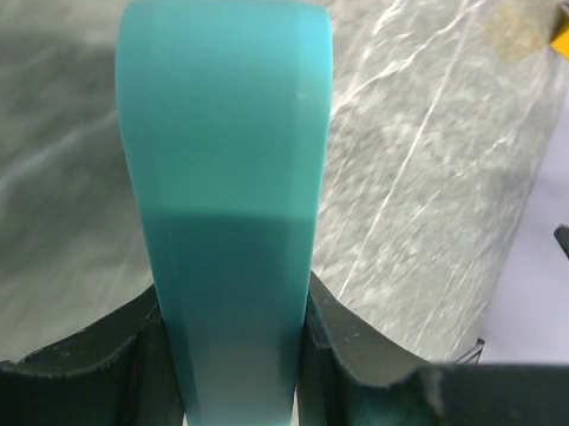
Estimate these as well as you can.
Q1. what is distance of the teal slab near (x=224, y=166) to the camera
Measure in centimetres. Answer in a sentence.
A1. The teal slab near (x=224, y=166) lies at roughly 7.1 centimetres from the camera.

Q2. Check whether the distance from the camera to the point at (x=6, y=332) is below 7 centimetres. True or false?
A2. false

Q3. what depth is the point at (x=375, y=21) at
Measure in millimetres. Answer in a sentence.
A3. The depth of the point at (x=375, y=21) is 273 millimetres.

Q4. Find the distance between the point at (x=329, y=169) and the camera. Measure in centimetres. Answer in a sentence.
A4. Relative to the camera, the point at (x=329, y=169) sits at a depth of 28.7 centimetres.

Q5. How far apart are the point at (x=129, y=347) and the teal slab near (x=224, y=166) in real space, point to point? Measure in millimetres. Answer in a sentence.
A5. The distance of the point at (x=129, y=347) from the teal slab near (x=224, y=166) is about 36 millimetres.

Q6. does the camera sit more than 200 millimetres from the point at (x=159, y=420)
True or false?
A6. false

